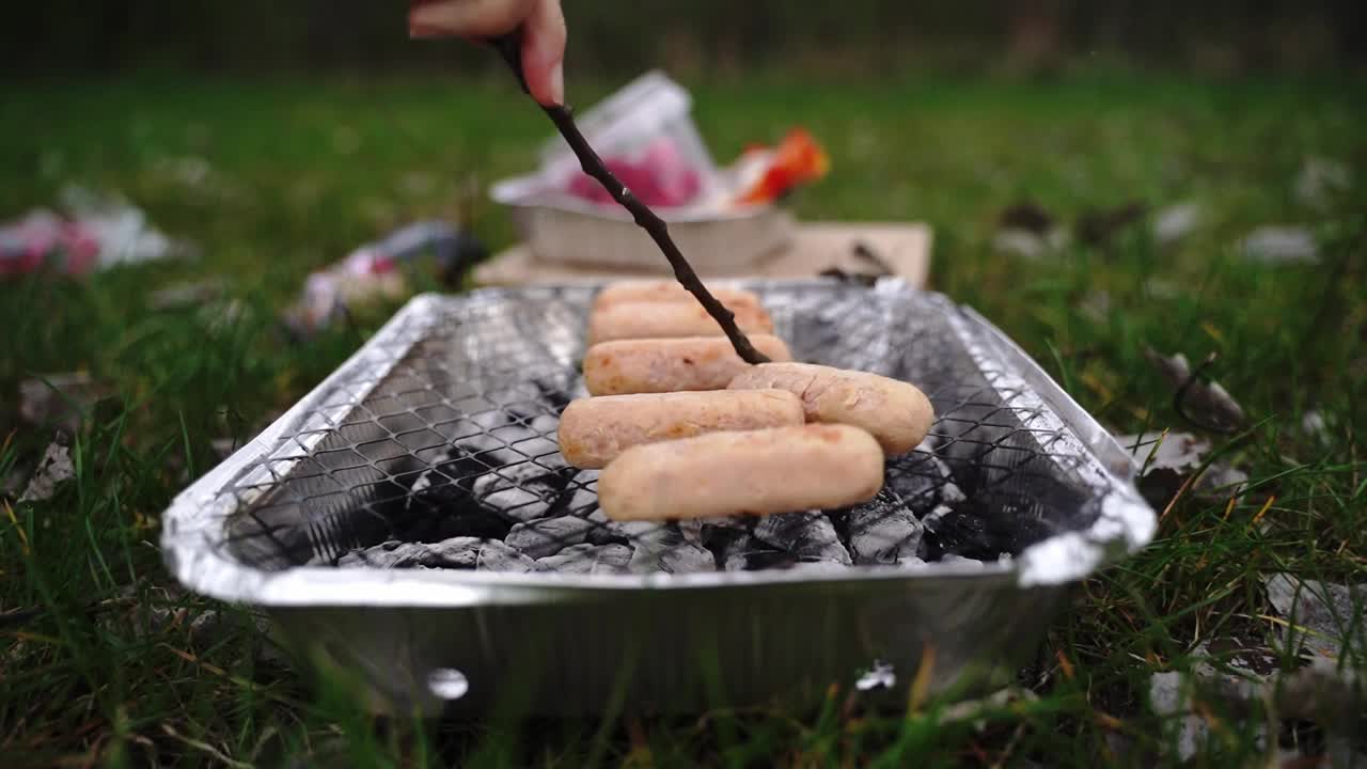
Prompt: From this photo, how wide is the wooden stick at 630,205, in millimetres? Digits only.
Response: 6

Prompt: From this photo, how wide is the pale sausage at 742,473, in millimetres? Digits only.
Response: 26

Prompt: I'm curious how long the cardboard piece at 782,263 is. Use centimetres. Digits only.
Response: 31.3

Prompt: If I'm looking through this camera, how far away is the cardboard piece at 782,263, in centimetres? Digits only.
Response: 83.9

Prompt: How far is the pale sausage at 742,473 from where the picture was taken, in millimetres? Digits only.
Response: 391

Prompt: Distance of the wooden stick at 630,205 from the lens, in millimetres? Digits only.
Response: 452

